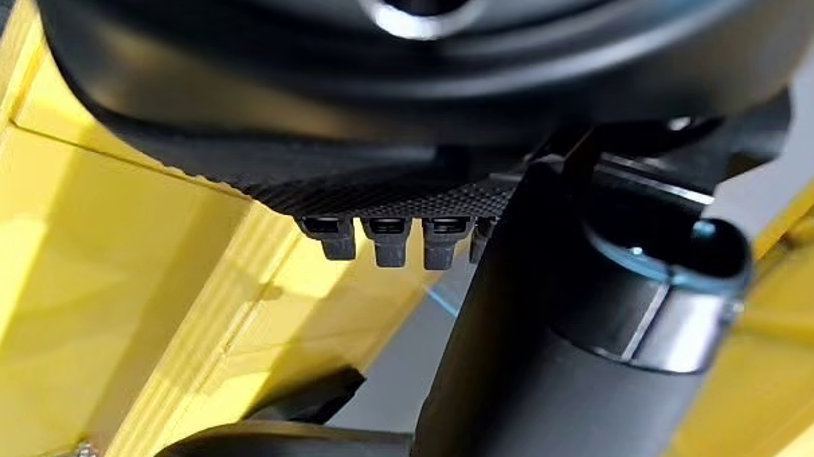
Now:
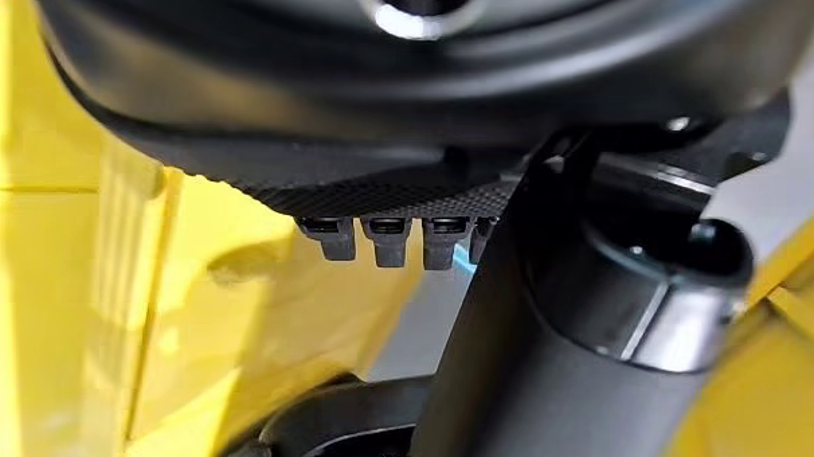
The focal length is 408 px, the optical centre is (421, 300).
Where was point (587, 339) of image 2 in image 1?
on the gripper
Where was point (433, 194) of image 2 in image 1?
on the gripper
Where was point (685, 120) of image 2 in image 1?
on the gripper
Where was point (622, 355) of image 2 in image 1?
on the gripper
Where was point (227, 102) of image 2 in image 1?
on the gripper
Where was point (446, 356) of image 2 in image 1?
on the gripper
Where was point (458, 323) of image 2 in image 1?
on the gripper
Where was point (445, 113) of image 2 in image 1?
on the gripper
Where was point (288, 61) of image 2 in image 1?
on the gripper
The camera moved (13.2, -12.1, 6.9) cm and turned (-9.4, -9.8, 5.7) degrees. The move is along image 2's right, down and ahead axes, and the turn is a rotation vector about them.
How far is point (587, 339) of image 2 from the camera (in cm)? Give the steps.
In image 1: it moves with the camera, so can't triangulate
Estimated depth ≈ 4.8 cm
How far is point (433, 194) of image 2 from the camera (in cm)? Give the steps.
In image 1: it moves with the camera, so can't triangulate
Estimated depth ≈ 7.1 cm
